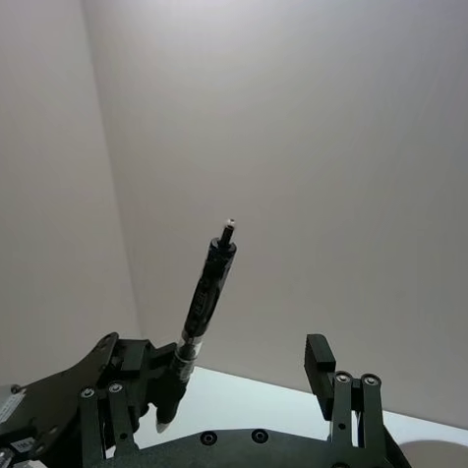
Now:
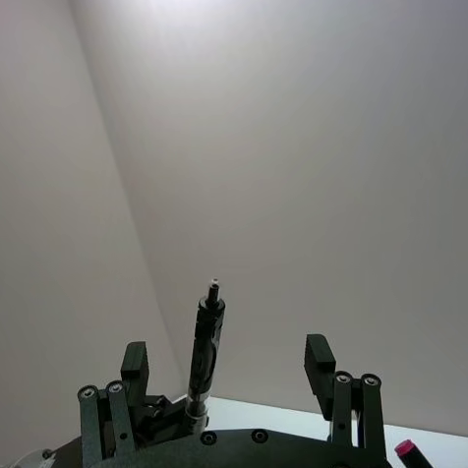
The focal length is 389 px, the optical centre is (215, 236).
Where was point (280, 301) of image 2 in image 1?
[279, 278]
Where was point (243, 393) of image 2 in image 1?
[229, 366]
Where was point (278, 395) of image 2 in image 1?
[264, 371]
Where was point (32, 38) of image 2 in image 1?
out of view
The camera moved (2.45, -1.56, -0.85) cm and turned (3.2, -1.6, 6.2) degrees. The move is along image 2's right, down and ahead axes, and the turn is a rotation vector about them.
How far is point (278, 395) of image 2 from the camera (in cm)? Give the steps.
Same point in image 1: (264, 371)
Lens distortion: small
Corrected for the turn = (264, 371) rotated by (-3.2, 1.6, -6.2) degrees = (292, 390)
Parallax in x = 292 - 278 = 14 px
Pixels from centre = 292 - 215 = 77 px
Depth = (focal length * move right - pixels from centre * move ahead) / parallax = (389 * 2.45 - 77 * (-0.85)) / 14 = (953.05 - (-65.45)) / 14 = 1018.5 / 14 = 72.8 cm
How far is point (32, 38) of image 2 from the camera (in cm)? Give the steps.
Same point in image 1: out of view, so can't triangulate
Depth by eye ~ 83.6 cm
